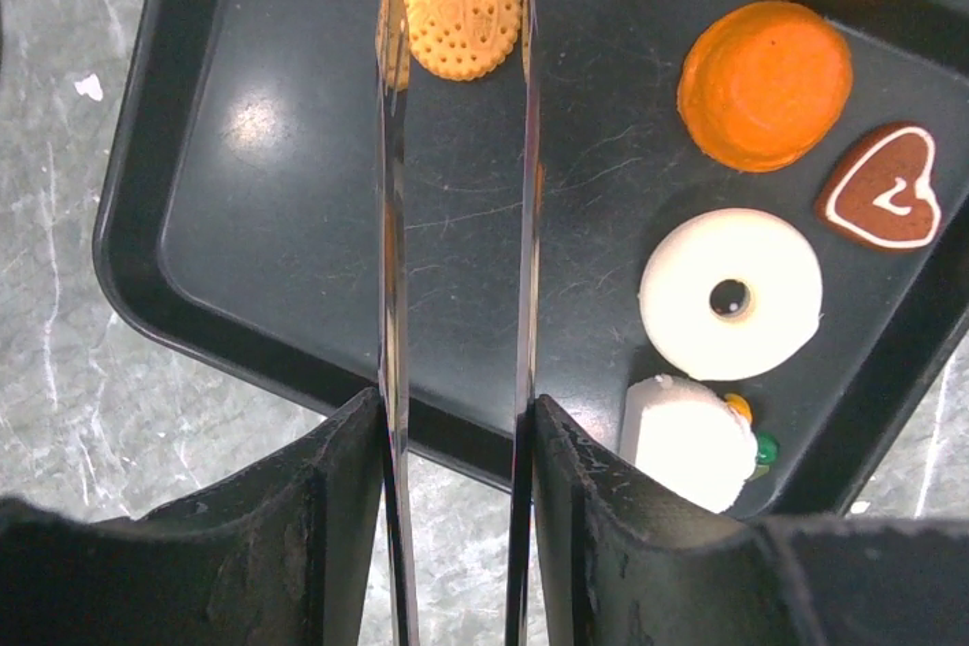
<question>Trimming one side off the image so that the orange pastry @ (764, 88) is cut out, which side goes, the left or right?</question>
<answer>right</answer>
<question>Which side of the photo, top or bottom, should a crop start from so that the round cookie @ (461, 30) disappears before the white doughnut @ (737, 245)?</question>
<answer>top</answer>
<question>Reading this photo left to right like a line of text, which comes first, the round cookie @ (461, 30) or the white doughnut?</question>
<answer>the round cookie</answer>
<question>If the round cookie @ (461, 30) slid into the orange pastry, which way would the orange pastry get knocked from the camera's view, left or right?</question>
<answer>right</answer>
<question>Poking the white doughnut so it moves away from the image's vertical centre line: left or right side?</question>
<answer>left</answer>
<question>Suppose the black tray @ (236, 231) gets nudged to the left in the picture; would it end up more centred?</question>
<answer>no</answer>
